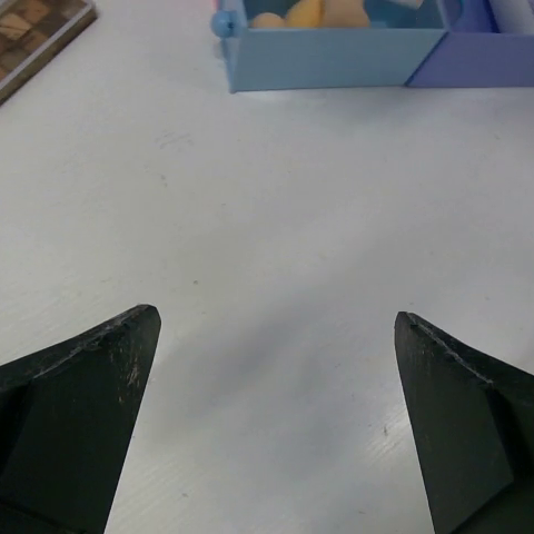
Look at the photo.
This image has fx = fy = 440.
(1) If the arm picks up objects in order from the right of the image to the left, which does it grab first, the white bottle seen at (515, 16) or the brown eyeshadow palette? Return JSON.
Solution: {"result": "the white bottle"}
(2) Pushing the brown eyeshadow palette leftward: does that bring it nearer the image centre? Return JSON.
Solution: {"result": "no"}
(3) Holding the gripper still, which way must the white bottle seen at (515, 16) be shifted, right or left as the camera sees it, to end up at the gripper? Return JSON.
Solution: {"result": "left"}
